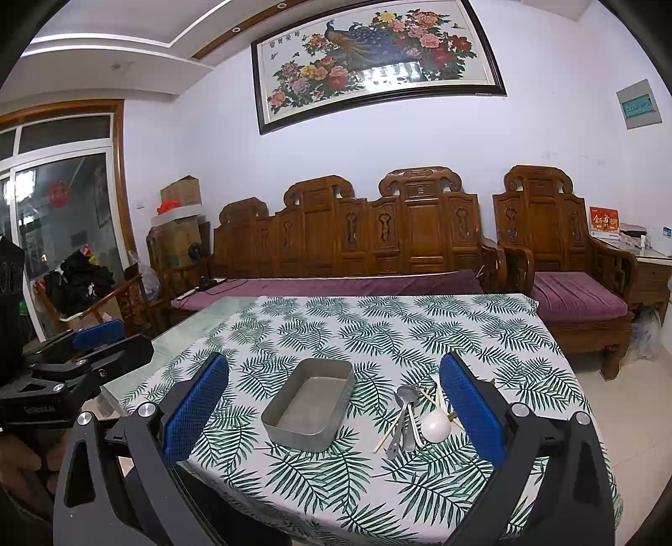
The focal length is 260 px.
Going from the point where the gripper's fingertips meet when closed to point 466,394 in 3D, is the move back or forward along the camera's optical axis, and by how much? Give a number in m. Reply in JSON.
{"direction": "back", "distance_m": 0.042}

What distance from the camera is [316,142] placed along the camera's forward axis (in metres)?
1.639

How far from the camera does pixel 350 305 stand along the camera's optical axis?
95.6 cm

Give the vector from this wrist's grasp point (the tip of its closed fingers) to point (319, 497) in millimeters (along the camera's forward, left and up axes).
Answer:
(151, 22, -275)

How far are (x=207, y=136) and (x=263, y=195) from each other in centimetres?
93.9

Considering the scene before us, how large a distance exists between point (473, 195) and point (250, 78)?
6.535 feet

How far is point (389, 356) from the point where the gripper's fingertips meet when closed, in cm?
52.1

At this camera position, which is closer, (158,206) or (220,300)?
(220,300)

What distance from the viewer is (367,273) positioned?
65.01 inches

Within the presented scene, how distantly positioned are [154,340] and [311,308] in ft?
2.235

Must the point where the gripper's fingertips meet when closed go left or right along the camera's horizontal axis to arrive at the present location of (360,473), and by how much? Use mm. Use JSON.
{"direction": "right", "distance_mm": 40}

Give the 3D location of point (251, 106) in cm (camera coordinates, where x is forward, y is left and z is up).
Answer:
(170.4, 68.9, 146.9)

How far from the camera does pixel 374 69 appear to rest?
4.257 feet

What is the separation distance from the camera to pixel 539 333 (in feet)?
1.765

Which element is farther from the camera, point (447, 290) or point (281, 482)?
point (447, 290)

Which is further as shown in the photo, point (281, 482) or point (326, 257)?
point (326, 257)

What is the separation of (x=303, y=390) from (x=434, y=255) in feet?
4.013

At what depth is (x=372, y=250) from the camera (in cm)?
162.9

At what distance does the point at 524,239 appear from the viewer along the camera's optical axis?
1.241m

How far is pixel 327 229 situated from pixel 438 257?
0.752m

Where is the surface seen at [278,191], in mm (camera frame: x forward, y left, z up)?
(1872, 431, 704)

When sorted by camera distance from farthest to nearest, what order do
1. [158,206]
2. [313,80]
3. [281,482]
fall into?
[158,206] → [313,80] → [281,482]

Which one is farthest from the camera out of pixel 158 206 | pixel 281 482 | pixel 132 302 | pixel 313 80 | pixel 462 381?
pixel 158 206

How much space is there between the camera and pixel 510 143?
1162mm

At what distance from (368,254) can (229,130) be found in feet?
5.371

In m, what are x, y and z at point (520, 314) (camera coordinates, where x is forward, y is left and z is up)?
(0.657, -0.585, -0.097)

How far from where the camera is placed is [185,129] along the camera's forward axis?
6.597 ft
